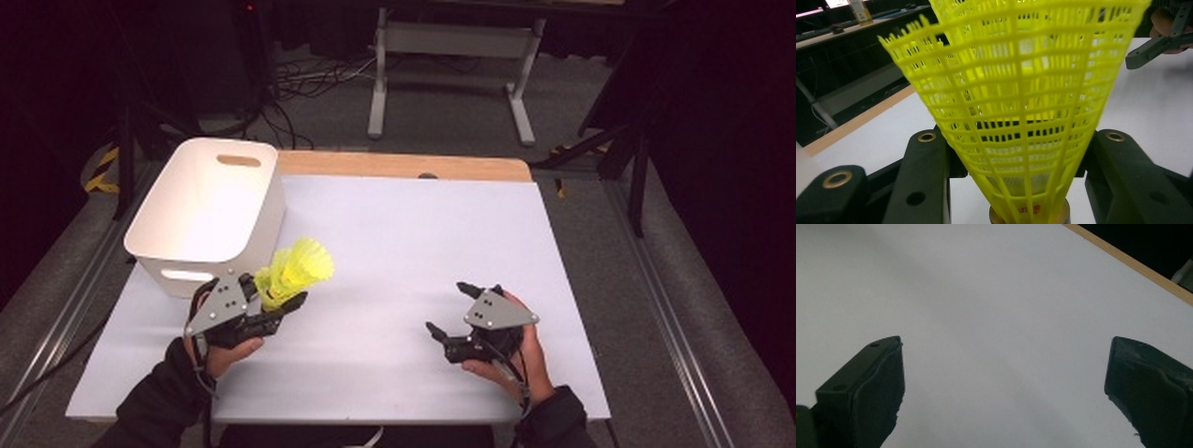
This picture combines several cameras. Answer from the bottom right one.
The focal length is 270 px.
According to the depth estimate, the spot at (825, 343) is 0.170 meters from the camera.
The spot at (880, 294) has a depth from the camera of 0.216 meters.
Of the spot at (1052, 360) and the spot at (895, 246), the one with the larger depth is the spot at (895, 246).
